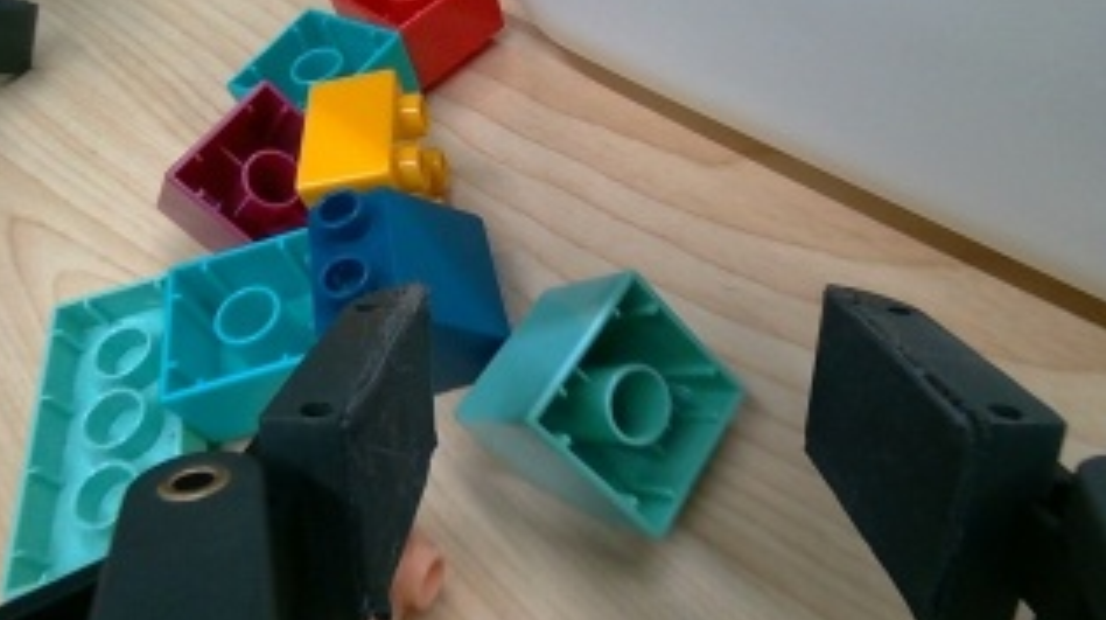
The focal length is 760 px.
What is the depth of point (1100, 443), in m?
0.128
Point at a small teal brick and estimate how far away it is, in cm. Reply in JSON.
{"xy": [330, 47], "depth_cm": 19.6}
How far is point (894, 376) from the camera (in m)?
0.082
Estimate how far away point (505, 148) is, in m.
0.188
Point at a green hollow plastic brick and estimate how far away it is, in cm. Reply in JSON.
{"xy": [603, 401], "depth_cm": 12.0}
